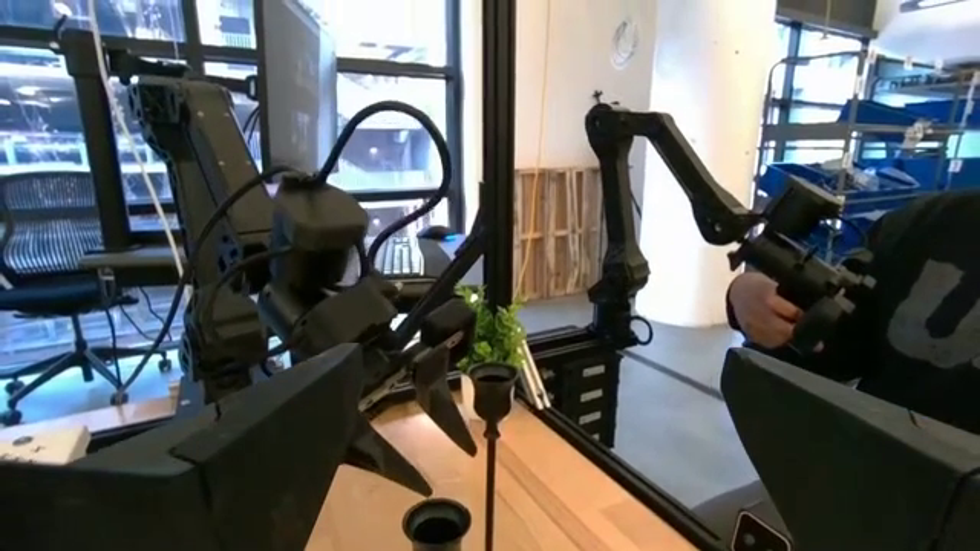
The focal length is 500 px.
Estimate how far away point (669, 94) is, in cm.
329.6
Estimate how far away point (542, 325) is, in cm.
332.7
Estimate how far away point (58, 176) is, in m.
2.385
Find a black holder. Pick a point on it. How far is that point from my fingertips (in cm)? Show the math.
Where the fingertips would meet: pixel (540, 367), depth ≈ 11.0 cm
Black holder: pixel (437, 521), depth ≈ 24.1 cm
Ahead = object depth - fingertip depth = 24.1 - 11.0 = 13.1 cm
Right of the fingertips ≈ -3.8 cm
Down from the fingertips ≈ 9.9 cm
Distance = sqrt(ahead^2 + right^2 + down^2) = sqrt(13.1^2 + (-3.8)^2 + 9.9^2) = 16.9 cm
